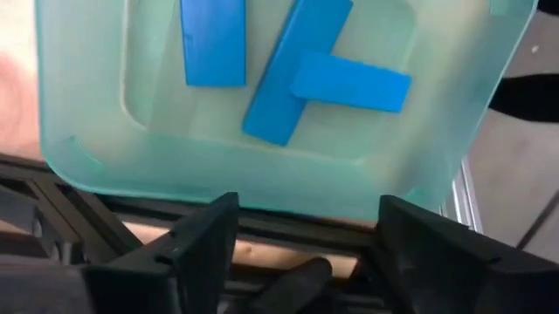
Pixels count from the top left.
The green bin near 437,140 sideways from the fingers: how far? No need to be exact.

right 3 inches

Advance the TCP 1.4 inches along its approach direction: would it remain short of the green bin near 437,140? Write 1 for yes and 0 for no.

1

